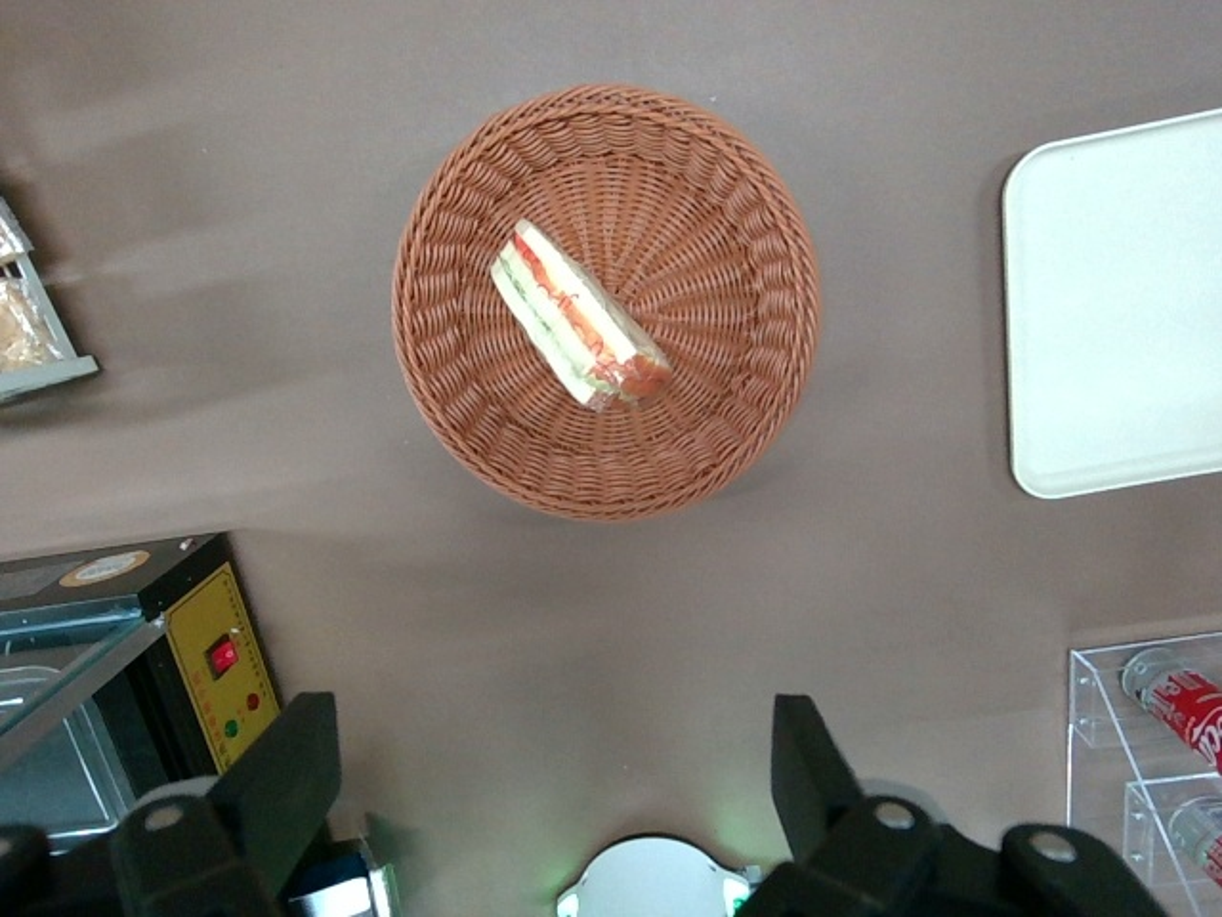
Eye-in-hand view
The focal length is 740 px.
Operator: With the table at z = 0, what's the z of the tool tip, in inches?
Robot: Approx. 17 inches.
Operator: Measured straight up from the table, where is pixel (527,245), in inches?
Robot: Approx. 2 inches.
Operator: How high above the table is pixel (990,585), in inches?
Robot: Approx. 0 inches.
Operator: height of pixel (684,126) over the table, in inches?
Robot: Approx. 2 inches.
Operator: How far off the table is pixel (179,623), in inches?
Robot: Approx. 4 inches.
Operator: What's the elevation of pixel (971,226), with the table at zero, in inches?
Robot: Approx. 0 inches.
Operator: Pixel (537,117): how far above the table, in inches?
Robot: Approx. 2 inches.
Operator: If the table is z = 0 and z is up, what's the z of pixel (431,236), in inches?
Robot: Approx. 2 inches.
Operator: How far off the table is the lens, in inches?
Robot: Approx. 22 inches.
